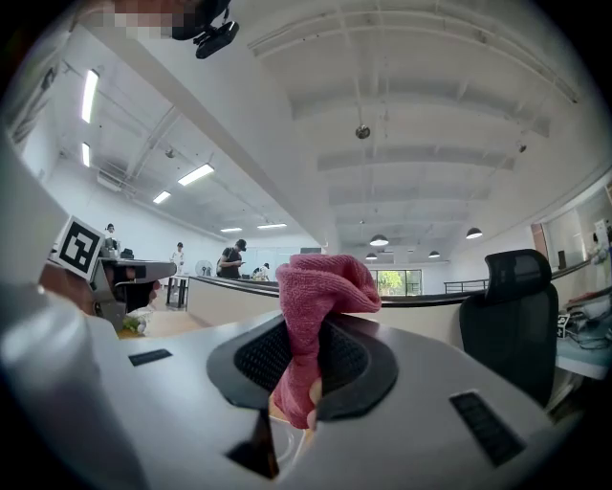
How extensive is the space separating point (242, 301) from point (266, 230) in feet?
18.325

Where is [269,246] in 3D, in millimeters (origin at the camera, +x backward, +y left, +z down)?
(-5820, 1520, 187)

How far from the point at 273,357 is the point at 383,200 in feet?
15.225

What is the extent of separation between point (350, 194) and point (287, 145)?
8.287 feet

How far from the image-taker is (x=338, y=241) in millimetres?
6168

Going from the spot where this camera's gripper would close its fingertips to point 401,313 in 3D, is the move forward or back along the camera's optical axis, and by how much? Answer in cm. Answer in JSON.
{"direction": "forward", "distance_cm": 29.5}

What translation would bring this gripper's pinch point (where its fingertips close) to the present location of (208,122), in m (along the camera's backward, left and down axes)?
(-0.710, 0.761, -0.998)

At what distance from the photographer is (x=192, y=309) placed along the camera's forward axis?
0.752 meters

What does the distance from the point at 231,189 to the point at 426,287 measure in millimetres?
7957

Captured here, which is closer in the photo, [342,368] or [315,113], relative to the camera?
[342,368]

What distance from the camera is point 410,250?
210.78 inches

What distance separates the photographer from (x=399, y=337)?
5.9 centimetres

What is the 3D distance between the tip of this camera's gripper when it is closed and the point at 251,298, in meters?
0.623

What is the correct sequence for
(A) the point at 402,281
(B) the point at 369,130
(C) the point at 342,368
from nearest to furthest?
1. (C) the point at 342,368
2. (B) the point at 369,130
3. (A) the point at 402,281

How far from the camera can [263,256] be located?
5.777m

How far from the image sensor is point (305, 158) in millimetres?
2602

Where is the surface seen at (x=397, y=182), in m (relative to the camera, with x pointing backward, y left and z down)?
(-3.201, -2.323, -1.522)

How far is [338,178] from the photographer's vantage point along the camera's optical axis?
133.97 inches

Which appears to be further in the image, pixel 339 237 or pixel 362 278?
pixel 339 237

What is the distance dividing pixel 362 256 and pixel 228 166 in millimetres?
5635

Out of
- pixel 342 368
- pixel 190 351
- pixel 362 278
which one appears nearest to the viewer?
pixel 190 351

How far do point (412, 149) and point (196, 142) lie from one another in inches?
176.41

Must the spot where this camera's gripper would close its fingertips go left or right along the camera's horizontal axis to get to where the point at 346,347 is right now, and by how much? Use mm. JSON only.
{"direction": "right", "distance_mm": 29}

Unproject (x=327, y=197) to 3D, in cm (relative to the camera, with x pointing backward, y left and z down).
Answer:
(-413.2, -62.1, -130.0)

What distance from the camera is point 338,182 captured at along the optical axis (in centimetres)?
354.4

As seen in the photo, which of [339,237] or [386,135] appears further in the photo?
[339,237]

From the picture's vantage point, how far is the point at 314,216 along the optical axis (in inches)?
122.43
